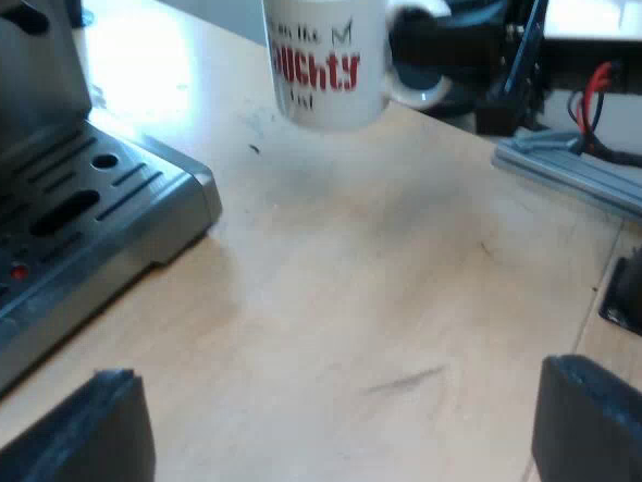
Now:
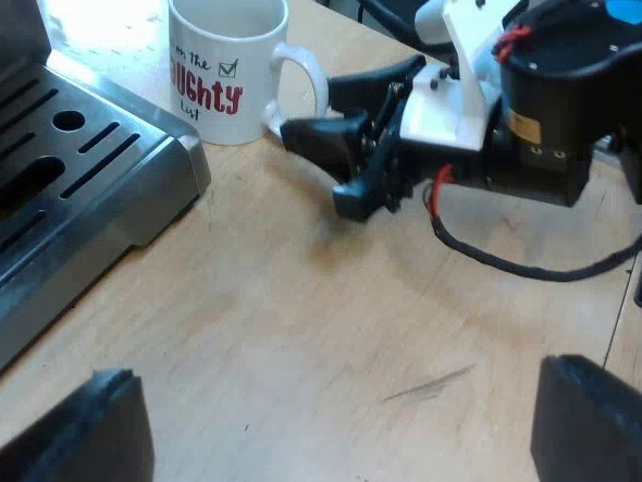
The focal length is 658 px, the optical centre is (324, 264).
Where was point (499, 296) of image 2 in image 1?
[474, 308]
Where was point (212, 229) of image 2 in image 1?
[223, 252]
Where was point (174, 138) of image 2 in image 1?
[191, 175]
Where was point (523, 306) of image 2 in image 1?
[496, 317]
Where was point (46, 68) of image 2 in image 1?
[88, 121]
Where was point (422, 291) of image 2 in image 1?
[404, 303]
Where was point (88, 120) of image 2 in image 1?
[121, 161]
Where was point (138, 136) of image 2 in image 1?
[161, 173]
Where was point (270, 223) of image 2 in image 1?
[273, 248]
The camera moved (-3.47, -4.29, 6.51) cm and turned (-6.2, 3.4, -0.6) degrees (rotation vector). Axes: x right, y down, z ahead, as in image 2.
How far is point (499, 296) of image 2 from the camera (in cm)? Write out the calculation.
Match in image 1: (474, 308)
Lens distortion: small
Without the rotation = (474, 308) rotated by (6.2, -3.4, 0.6) degrees = (433, 238)
Parallax in x = 433 - 499 = -66 px
Pixels from centre = 433 - 324 = 109 px
Depth = (focal length × move right - pixels from centre × move ahead) / parallax = (658 × (-3.47) - 109 × 6.51) / (-66) = (-2283.26 - 709.59) / (-66) = -2992.85 / (-66) = 45.3 cm
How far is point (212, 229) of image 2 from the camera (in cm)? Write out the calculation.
Match in image 1: (223, 252)
Lens distortion: small
Without the rotation = (223, 252) rotated by (6.2, -3.4, 0.6) degrees = (182, 179)
Parallax in y = 179 - 229 = -50 px
Pixels from centre = 179 - 264 = -85 px
Depth = (focal length × move down - pixels from centre × move ahead) / parallax = (658 × (-4.29) - (-85) × 6.51) / (-50) = (-2822.82 - (-553.35)) / (-50) = -2269.47 / (-50) = 45.4 cm
